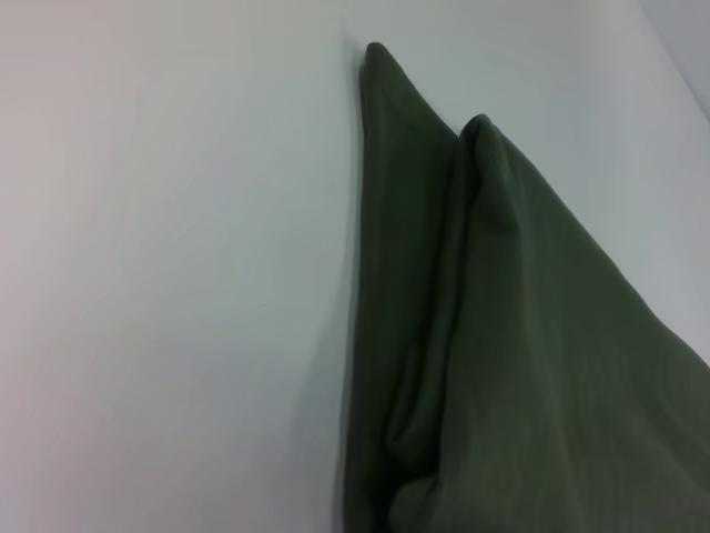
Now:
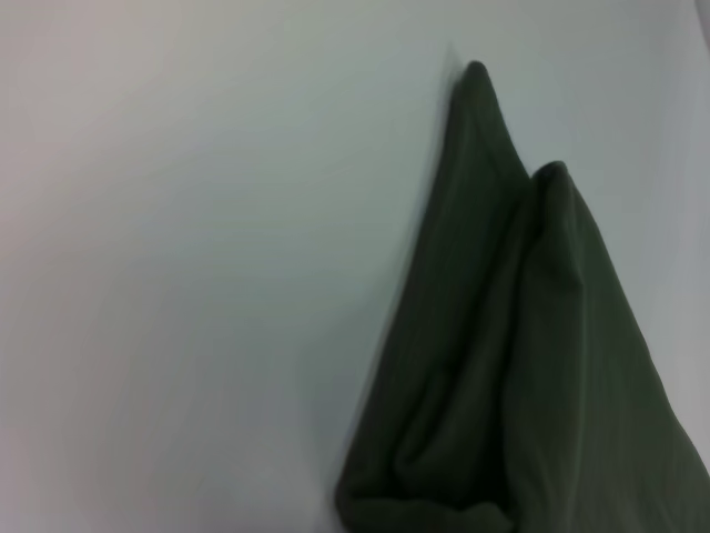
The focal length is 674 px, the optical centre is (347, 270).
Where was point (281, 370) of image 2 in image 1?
[257, 376]
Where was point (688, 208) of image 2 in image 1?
[630, 124]
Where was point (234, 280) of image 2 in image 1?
[190, 304]
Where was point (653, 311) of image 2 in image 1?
[618, 231]
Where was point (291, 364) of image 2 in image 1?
[266, 368]
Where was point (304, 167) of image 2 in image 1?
[233, 183]
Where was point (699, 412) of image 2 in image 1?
[689, 314]
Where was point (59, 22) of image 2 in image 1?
out of view
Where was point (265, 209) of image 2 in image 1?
[204, 232]
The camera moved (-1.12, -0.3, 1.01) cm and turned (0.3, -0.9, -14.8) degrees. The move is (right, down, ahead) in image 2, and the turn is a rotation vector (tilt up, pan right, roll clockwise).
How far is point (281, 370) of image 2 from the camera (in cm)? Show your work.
In image 1: (257, 376)
Lens distortion: small
Without the rotation = (257, 376) rotated by (-0.3, 0.9, 14.8) degrees = (243, 354)
Shift in x = 243 − 281 = -38 px
Pixels from centre = 243 − 347 = -104 px
Depth = (focal length × move right − pixels from centre × move ahead) ÷ shift = (674 × (-1.12) − (-104) × 1.01) ÷ (-38) = (-754.88 − (-105.04)) ÷ (-38) = -649.84 ÷ (-38) = 17.1 cm
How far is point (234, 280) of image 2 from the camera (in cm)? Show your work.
In image 1: (190, 304)
Lens distortion: small
Without the rotation = (190, 304) rotated by (-0.3, 0.9, 14.8) degrees = (197, 268)
Shift in x = 197 − 234 = -37 px
Pixels from centre = 197 − 347 = -150 px
Depth = (focal length × move right − pixels from centre × move ahead) ÷ shift = (674 × (-1.12) − (-150) × 1.01) ÷ (-37) = (-754.88 − (-151.5)) ÷ (-37) = -603.38 ÷ (-37) = 16.3 cm
